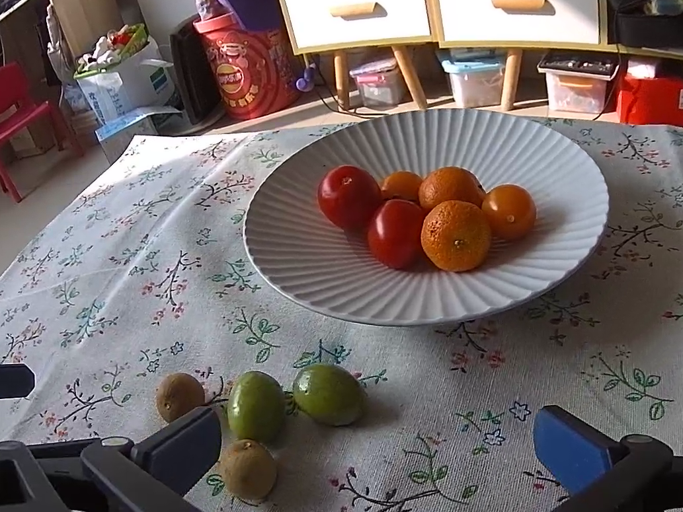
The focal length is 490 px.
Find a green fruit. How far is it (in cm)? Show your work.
Pixel: (327, 394)
Edges: (298, 374), (361, 415)
Apparent span = sqrt((361 - 298)^2 + (415 - 374)^2) = 75 px
True span: about 3.3 cm
Distance from the camera = focal length * true span / apparent span = 490 * 3.3 / 75 = 21.6 cm
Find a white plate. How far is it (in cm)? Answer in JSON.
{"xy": [323, 269], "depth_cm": 25.7}
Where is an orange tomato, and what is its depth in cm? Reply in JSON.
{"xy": [507, 206], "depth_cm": 24.3}
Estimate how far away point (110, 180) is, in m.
0.481
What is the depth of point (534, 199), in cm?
27.6
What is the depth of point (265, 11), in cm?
113.5
